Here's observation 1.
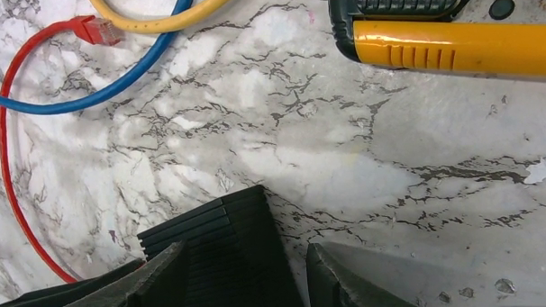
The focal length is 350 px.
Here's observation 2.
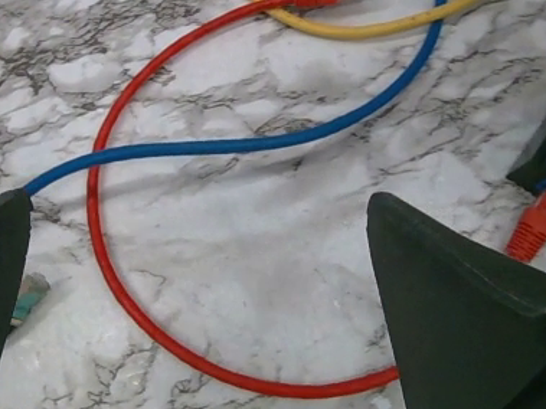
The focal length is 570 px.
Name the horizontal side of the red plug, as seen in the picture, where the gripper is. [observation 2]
left
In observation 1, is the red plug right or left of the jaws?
left
